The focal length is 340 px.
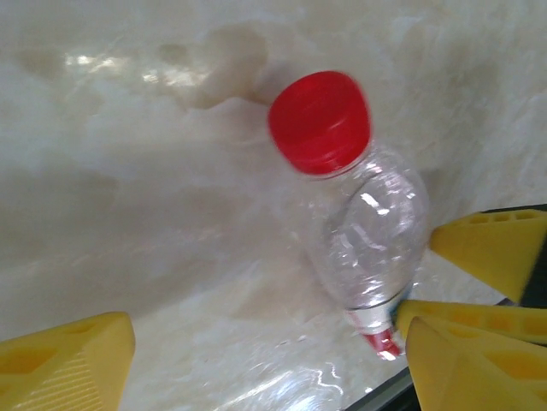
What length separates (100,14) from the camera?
3.57 inches

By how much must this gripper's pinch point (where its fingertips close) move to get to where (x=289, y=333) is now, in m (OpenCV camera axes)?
(0.012, 0.042, 0.110)

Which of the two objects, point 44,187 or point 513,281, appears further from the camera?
point 513,281

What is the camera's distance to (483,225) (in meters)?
0.200

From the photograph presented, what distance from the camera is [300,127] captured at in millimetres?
110

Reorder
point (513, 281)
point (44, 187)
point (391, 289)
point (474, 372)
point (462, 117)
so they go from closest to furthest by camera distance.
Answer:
point (474, 372) → point (44, 187) → point (391, 289) → point (513, 281) → point (462, 117)

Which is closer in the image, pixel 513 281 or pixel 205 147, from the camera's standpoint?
pixel 205 147

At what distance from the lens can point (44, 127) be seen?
3.68 inches

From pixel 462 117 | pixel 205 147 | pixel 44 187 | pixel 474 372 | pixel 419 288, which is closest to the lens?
pixel 474 372

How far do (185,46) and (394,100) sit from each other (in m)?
0.115

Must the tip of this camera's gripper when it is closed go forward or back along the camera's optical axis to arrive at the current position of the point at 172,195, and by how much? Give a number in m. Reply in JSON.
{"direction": "forward", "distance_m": 0.031}

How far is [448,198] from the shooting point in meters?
0.255

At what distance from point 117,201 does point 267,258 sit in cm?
7.9

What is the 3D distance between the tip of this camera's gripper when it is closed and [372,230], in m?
0.064

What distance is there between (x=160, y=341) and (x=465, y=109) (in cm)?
22.7

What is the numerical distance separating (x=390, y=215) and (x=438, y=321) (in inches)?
2.23

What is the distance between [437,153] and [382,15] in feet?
0.350

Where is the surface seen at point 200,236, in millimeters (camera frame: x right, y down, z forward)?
(-28, 12, 139)

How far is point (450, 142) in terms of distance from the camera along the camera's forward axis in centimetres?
22.5

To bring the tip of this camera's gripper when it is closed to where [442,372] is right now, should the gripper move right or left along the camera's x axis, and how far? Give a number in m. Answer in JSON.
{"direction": "right", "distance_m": 0.039}

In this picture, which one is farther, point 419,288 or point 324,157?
point 419,288

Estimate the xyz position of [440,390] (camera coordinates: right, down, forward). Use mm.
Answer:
(40, 42, 77)

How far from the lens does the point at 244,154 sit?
135 mm

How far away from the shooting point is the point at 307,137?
10.9 cm

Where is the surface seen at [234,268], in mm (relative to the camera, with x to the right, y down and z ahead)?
(-15, 28, 157)

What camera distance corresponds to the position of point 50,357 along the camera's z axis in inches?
2.72

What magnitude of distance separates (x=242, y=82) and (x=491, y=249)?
17.9 centimetres
